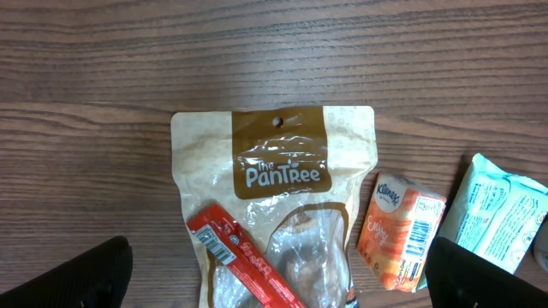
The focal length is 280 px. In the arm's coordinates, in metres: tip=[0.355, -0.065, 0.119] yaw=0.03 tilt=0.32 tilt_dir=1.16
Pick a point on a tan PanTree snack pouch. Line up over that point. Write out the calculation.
Tan PanTree snack pouch: at (276, 163)
Going straight down, the gripper lands at: (253, 177)
Gap right in the image: about 0.017 m
Gap up in the image: about 0.008 m
Image right, in the arm's axes = (cos(yaw), sin(yaw)) = (cos(0.03), sin(0.03)) = (1.000, 0.030)
Image up, in the arm's axes = (-sin(yaw), cos(yaw)) = (-0.030, 1.000)
Move = gap right * image right + gap up * image up = 0.017 * (1.000, 0.030) + 0.008 * (-0.030, 1.000) = (0.017, 0.009) m
New position = tip + move = (0.355, -0.065) + (0.017, 0.009) = (0.372, -0.056) m
Distance to move = sqrt(0.017^2 + 0.009^2) = 0.019 m
Already lined up (within 0.02 m)? 0.019 < 0.02, so yes
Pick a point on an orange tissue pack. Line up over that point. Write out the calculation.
Orange tissue pack: at (406, 206)
Going straight down, the gripper lands at: (253, 177)
Gap right in the image: about 0.103 m
Gap up in the image: about -0.018 m
Image right, in the arm's axes = (cos(yaw), sin(yaw)) = (cos(0.03), sin(0.03)) = (1.000, 0.030)
Image up, in the arm's axes = (-sin(yaw), cos(yaw)) = (-0.030, 1.000)
Move = gap right * image right + gap up * image up = 0.103 * (1.000, 0.030) + (-0.018) * (-0.030, 1.000) = (0.104, -0.015) m
New position = tip + move = (0.355, -0.065) + (0.104, -0.015) = (0.459, -0.080) m
Distance to move = sqrt(0.104^2 + (-0.015)^2) = 0.105 m
Already lined up (within 0.02 m)? 0.105 >= 0.02, so no
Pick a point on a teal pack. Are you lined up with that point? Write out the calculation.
Teal pack: at (499, 208)
Going straight down, the gripper lands at: (253, 177)
Gap right in the image: about 0.202 m
Gap up in the image: about -0.032 m
Image right, in the arm's axes = (cos(yaw), sin(yaw)) = (cos(0.03), sin(0.03)) = (1.000, 0.030)
Image up, in the arm's axes = (-sin(yaw), cos(yaw)) = (-0.030, 1.000)
Move = gap right * image right + gap up * image up = 0.202 * (1.000, 0.030) + (-0.032) * (-0.030, 1.000) = (0.203, -0.026) m
New position = tip + move = (0.355, -0.065) + (0.203, -0.026) = (0.558, -0.091) m
Distance to move = sqrt(0.203^2 + (-0.026)^2) = 0.205 m
Lined up (within 0.02 m)? 0.205 >= 0.02, so no
